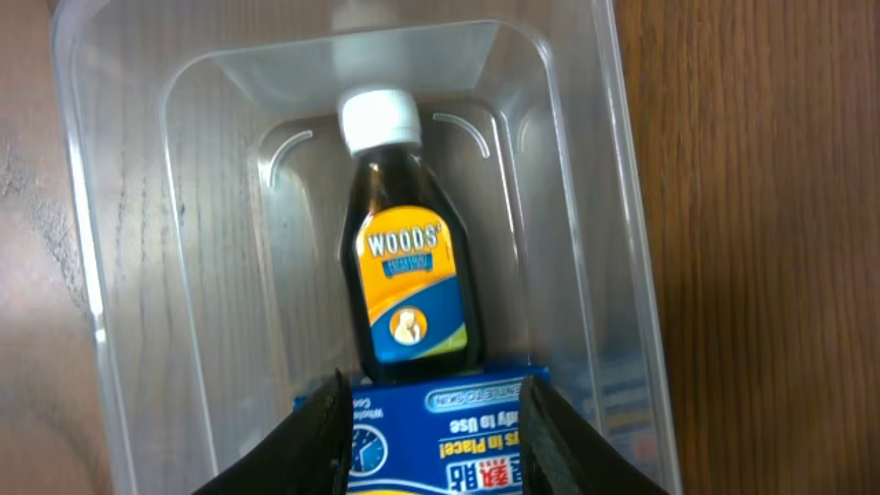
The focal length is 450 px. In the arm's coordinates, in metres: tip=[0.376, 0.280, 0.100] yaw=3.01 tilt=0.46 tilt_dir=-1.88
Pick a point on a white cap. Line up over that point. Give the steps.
White cap: pixel (377, 110)
Where the gripper would land: (419, 342)
Error right in the image ≈ -0.017 m
Error up in the image ≈ 0.089 m
Image right, in the arm's axes = (cos(yaw), sin(yaw)) = (cos(3.01), sin(3.01)) = (-0.991, 0.131)
Image up, in the arm's axes = (-sin(yaw), cos(yaw)) = (-0.131, -0.991)
Move = error right × image right + error up × image up = -0.017 × (-0.991, 0.131) + 0.089 × (-0.131, -0.991) = (0.005, -0.090) m
Goal = tip + move = (0.376, 0.280) + (0.005, -0.090) = (0.381, 0.190) m
Distance to move = √(0.005² + (-0.090)²) = 0.090 m
Lined up before the move (within 0.02 m)? 0.090 ≥ 0.02, so no
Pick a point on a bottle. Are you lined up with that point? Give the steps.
Bottle: pixel (404, 235)
Where the gripper would land: (419, 342)
Error right in the image ≈ -0.005 m
Error up in the image ≈ 0.041 m
Image right, in the arm's axes = (cos(yaw), sin(yaw)) = (cos(3.01), sin(3.01)) = (-0.991, 0.131)
Image up, in the arm's axes = (-sin(yaw), cos(yaw)) = (-0.131, -0.991)
Move = error right × image right + error up × image up = -0.005 × (-0.991, 0.131) + 0.041 × (-0.131, -0.991) = (0.000, -0.041) m
Goal = tip + move = (0.376, 0.280) + (0.000, -0.041) = (0.376, 0.239) m
Distance to move = √(0.000² + (-0.041)²) = 0.041 m
Lined up (within 0.02 m)? 0.041 ≥ 0.02, so no
